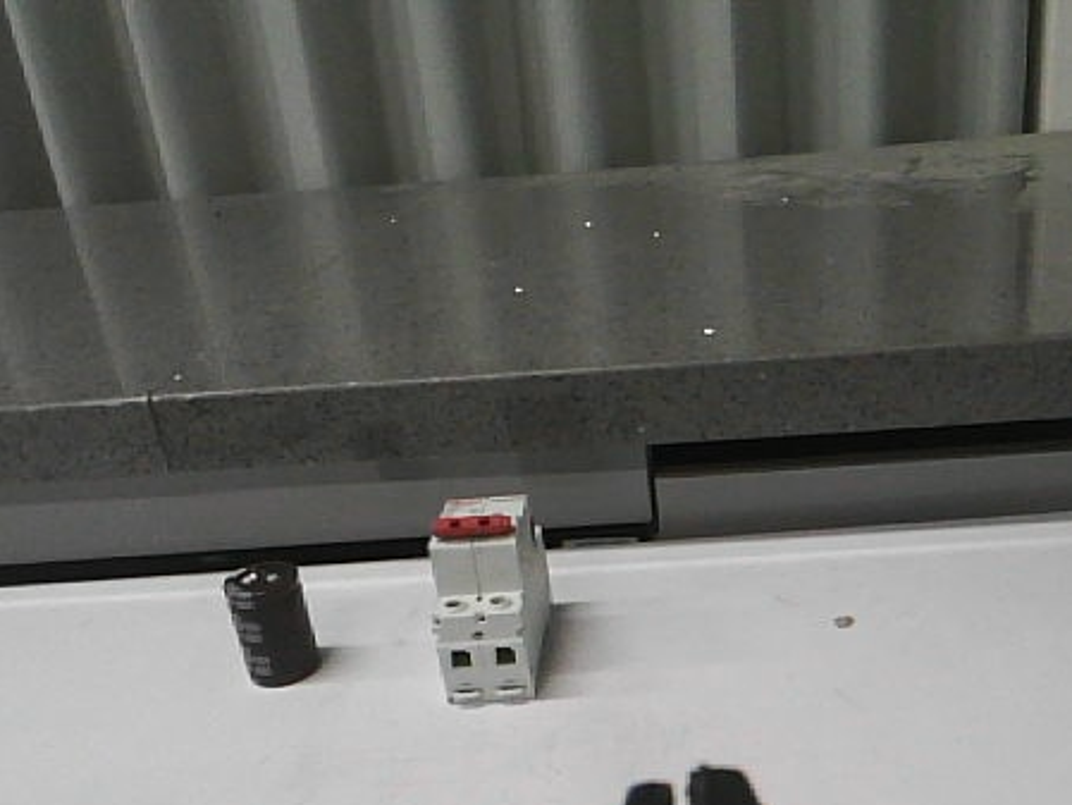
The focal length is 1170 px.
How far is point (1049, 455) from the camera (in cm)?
57.4
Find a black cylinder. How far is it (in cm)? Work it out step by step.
Position in the image: (268, 610)
Endpoints: (255, 564), (289, 681)
Size in the image = √((289 - 255)² + (681 - 564)²) = 122 px
True size ≈ 5.1 cm
Distance = focal length × true size / size in the image = 1170 × 5.1 / 122 = 48.9 cm
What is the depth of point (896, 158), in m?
0.994
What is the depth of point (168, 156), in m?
1.075
